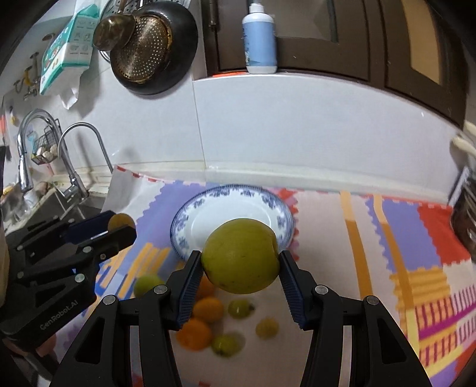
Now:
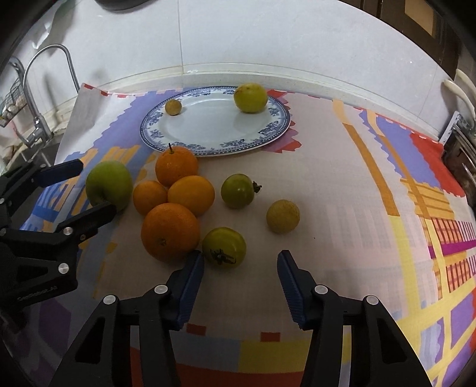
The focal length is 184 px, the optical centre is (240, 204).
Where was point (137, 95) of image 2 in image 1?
[166, 182]
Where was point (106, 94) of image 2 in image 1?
[138, 176]
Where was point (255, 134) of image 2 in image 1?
hidden
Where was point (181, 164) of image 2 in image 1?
[201, 288]
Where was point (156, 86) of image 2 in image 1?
[182, 177]
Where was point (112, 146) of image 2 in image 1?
[147, 242]
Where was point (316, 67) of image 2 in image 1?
[324, 161]
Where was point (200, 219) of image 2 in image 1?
[213, 323]
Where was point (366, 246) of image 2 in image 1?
hidden
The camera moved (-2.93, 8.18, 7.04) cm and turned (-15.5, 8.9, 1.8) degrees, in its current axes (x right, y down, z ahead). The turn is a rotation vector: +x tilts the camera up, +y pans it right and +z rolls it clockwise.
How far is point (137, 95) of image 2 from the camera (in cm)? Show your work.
Same point in image 1: (166, 182)
Lens distortion: too large to triangulate
Depth ≈ 30.9 cm
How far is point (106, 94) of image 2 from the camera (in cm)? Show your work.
Same point in image 1: (138, 176)
Lens distortion: too large to triangulate
Depth ≈ 27.9 cm
